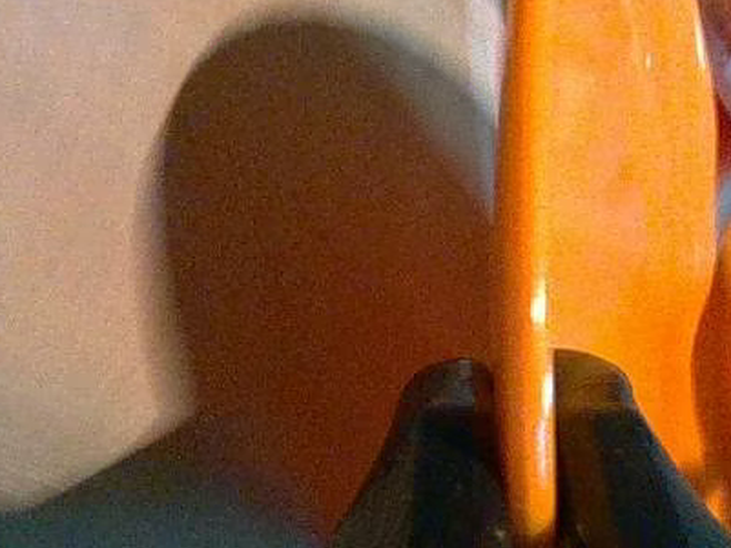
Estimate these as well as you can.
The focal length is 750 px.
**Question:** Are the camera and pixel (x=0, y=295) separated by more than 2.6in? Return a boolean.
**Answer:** true

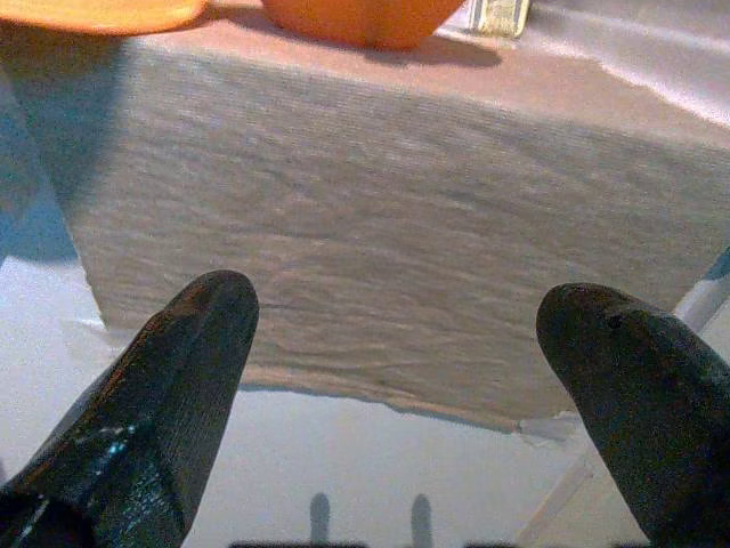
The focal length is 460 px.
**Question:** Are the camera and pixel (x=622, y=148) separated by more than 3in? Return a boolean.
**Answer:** true

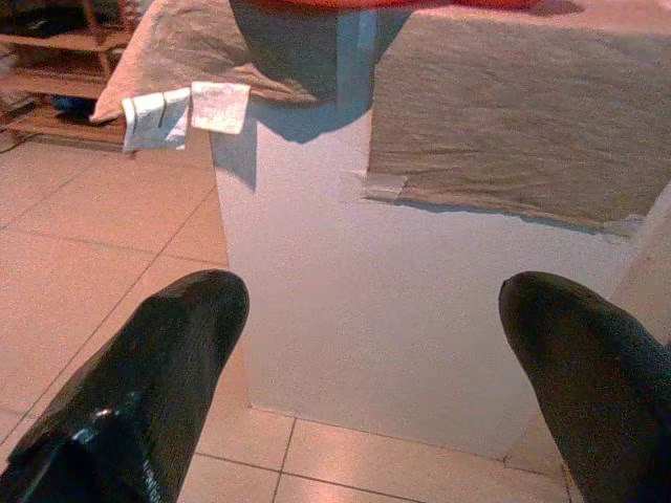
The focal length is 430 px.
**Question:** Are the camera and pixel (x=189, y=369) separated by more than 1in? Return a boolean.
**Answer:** true

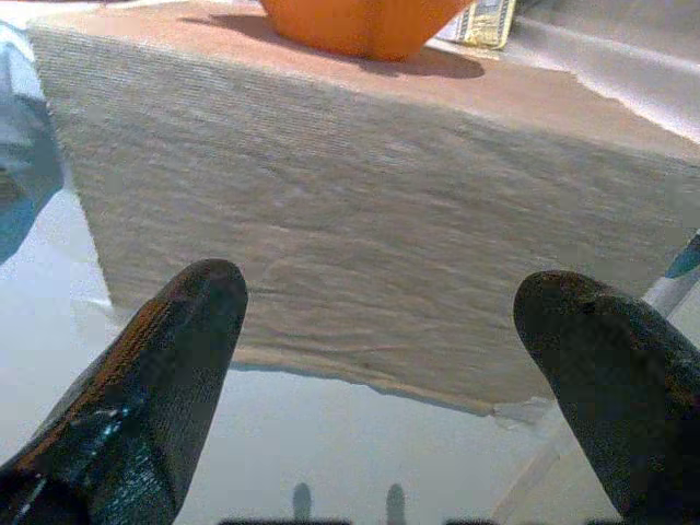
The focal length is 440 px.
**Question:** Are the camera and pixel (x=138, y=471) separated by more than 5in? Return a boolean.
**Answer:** false

